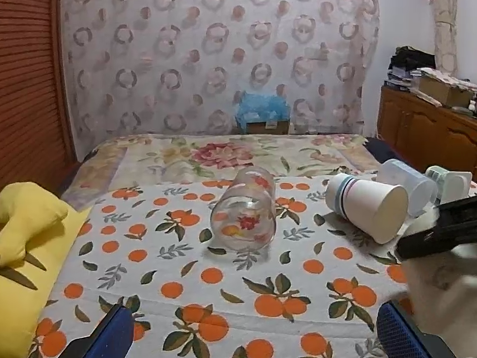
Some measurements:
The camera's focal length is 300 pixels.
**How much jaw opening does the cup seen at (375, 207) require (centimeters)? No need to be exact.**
6

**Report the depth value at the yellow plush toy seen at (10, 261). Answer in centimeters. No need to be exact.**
37

